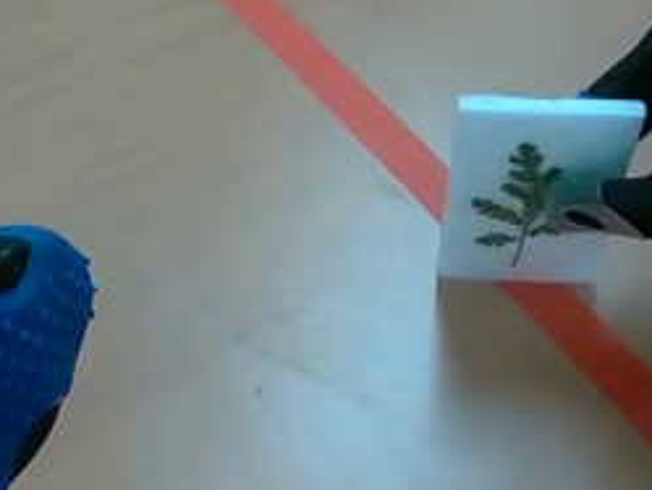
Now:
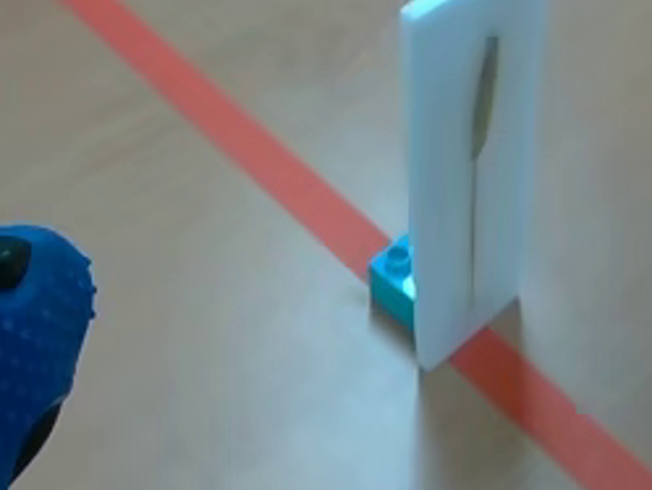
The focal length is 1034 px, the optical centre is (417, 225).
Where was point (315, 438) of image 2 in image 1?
[340, 307]
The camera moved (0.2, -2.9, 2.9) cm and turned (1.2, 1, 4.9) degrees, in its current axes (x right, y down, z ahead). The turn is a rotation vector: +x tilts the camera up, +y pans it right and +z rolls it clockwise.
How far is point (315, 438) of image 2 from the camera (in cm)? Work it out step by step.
Same point in image 1: (340, 307)
Lens distortion: small
Without the rotation = (340, 307) rotated by (-1.2, -1, -4.9) degrees = (330, 336)
Disparity in y = 336 - 438 = -102 px
Pixels from centre = 336 - 225 = 111 px
Depth = (focal length * move down - pixels from centre * move ahead) / disparity = (1034 * (-2.9) - 111 * 2.9) / (-102) = (-2998.6 - 321.9) / (-102) = -3320.5 / (-102) = 32.6 cm
